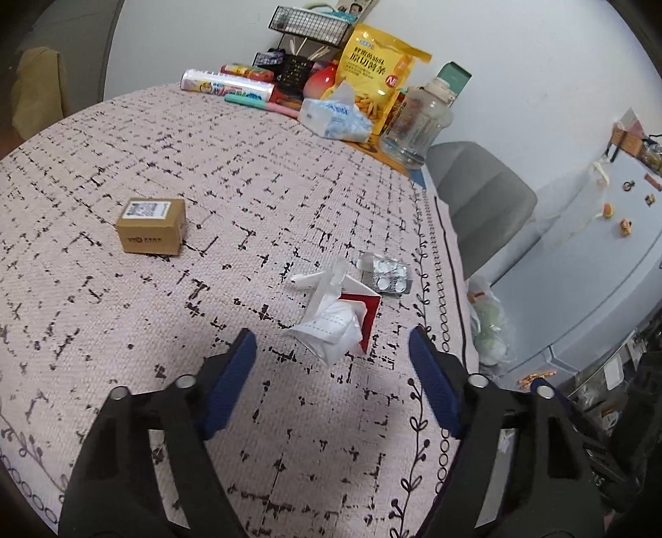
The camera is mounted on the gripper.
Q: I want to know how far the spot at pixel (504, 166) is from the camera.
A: It's about 68.5 cm away.
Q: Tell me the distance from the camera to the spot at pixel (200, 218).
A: The camera is 19.0 cm from the spot at pixel (200, 218).
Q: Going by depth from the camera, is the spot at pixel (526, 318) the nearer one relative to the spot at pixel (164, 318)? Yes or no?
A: No.
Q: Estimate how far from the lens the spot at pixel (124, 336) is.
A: 10.7 cm, roughly.
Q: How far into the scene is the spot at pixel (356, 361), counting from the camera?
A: About 16.7 cm from the camera.
